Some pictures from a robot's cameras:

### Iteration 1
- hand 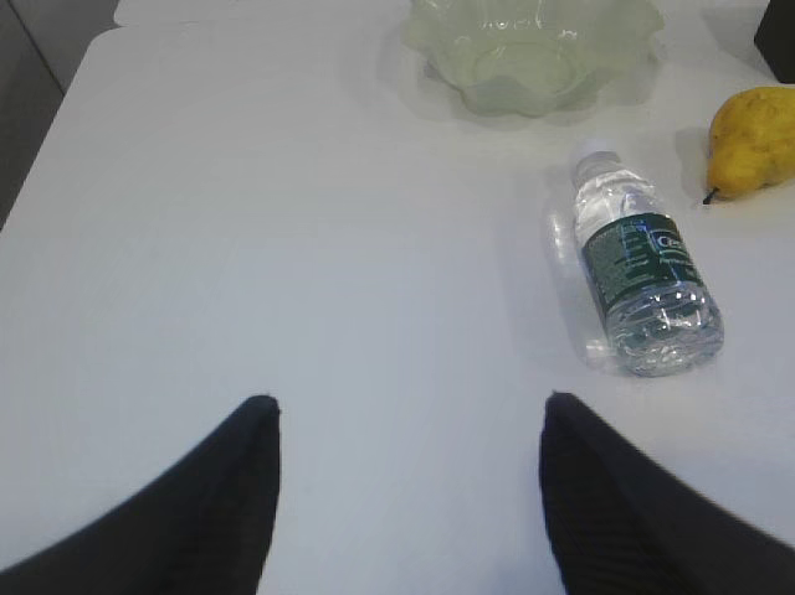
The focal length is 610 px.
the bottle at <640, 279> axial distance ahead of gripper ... 22.6 cm.
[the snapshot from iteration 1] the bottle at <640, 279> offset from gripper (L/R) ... Right: 13.4 cm.

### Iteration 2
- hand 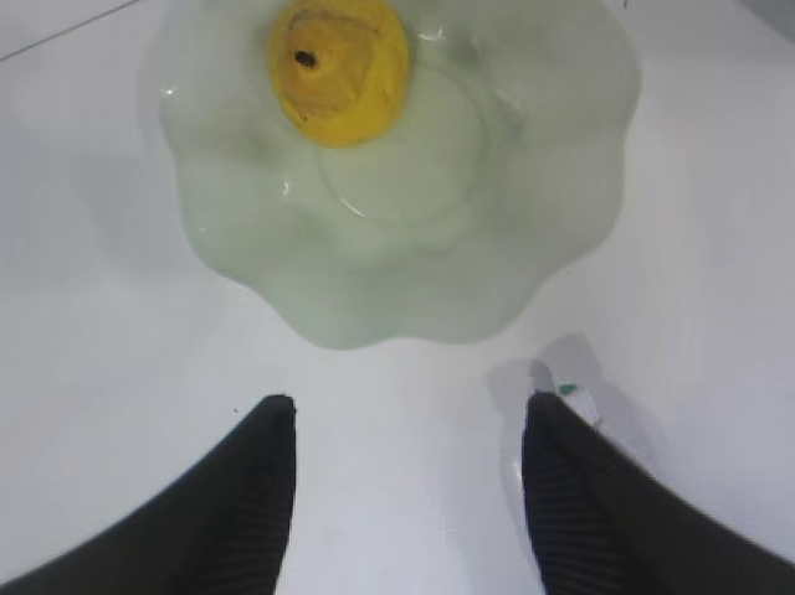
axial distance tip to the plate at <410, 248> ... 21.2 cm.

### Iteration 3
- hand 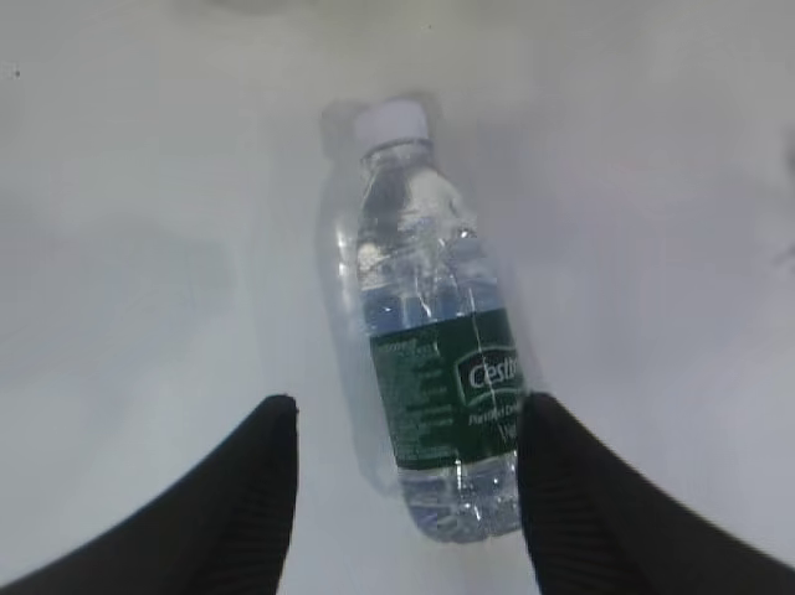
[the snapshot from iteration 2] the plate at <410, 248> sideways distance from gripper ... Right: 0.3 cm.
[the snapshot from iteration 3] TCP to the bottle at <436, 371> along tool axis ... 10.1 cm.
